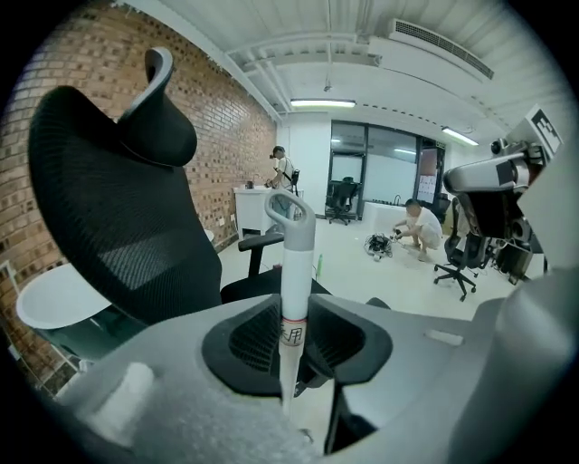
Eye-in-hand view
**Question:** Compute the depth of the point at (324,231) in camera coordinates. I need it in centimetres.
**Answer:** 266.1

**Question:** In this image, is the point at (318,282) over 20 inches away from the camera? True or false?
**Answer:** True

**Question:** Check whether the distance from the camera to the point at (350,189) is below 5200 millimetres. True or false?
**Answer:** True

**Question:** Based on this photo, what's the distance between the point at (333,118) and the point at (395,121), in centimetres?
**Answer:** 161.5

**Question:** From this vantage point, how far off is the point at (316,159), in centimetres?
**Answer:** 315.0

